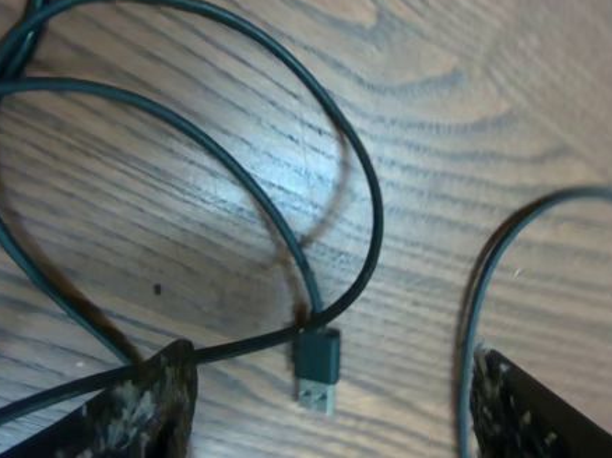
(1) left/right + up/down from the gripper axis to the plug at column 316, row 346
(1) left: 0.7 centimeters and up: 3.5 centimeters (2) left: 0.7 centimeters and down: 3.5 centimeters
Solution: 2
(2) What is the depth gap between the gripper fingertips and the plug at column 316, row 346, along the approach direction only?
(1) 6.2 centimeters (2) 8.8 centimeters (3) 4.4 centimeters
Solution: 3
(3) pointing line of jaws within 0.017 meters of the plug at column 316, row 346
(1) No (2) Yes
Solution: 1
